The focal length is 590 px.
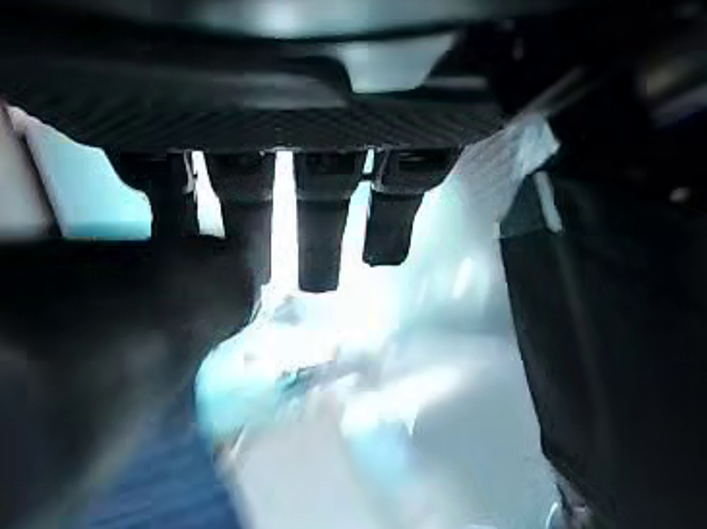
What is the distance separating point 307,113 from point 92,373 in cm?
3.7

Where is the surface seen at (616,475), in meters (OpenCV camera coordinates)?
(0.035, 0.028, 0.078)

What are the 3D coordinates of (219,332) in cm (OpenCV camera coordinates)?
(-2.4, 1.2, 10.5)

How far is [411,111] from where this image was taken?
6.9 cm

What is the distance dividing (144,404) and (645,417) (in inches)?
2.46

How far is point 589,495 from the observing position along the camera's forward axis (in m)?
0.08

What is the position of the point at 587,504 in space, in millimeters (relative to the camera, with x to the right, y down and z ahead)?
(35, 36, 86)

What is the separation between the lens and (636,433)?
7.2 centimetres

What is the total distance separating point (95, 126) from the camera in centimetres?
6.9

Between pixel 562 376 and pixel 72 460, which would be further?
pixel 562 376

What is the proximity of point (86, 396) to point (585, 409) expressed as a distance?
0.06 meters

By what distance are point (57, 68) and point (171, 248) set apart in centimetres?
3.9

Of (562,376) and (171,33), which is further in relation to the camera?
(562,376)

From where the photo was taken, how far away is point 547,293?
2.95 inches

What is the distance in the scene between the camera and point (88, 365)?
5.9cm

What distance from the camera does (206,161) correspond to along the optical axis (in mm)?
110

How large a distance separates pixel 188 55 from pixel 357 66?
1.6 cm

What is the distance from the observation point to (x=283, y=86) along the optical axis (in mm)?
62

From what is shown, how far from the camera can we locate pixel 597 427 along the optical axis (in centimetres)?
7.7
